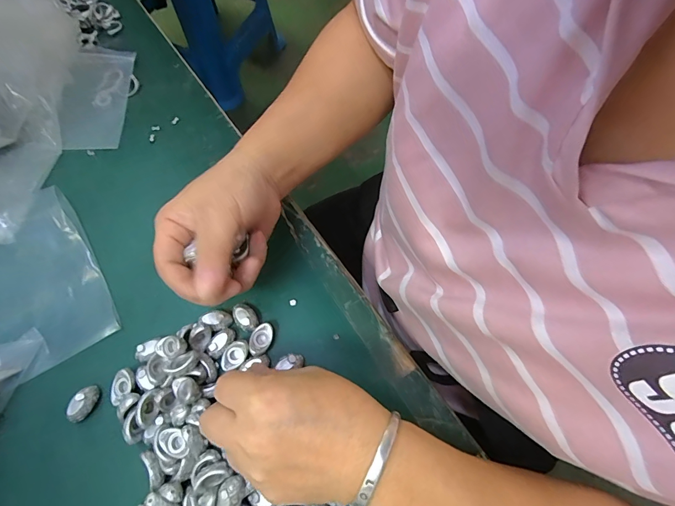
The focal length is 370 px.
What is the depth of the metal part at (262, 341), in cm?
29.8
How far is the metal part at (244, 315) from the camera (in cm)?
30.4
